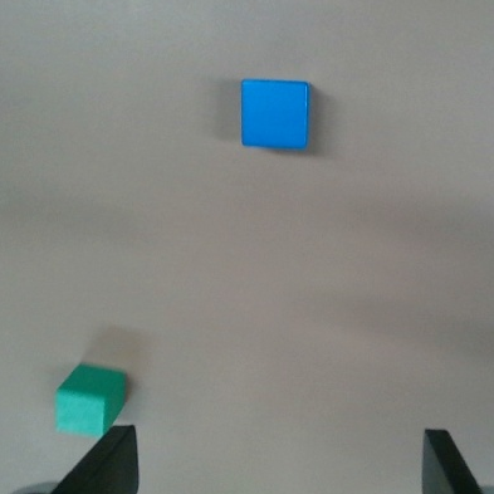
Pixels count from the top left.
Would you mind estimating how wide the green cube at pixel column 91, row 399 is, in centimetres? 6.5 cm wide.
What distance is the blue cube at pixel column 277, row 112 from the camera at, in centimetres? Close to 36.4 cm.
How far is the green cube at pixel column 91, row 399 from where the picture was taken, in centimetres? Its depth is about 47.1 cm.
